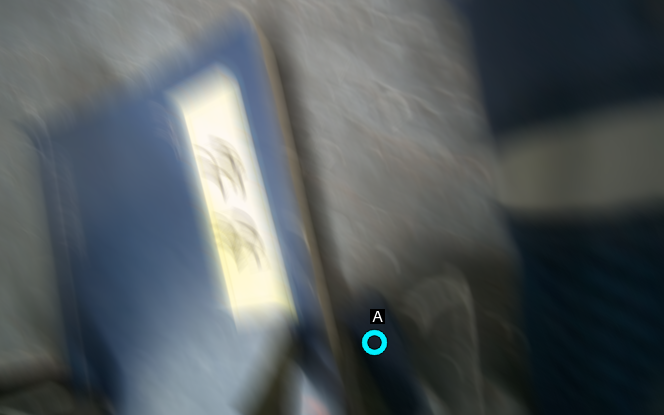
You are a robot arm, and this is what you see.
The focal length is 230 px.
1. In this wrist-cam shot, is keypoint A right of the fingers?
yes
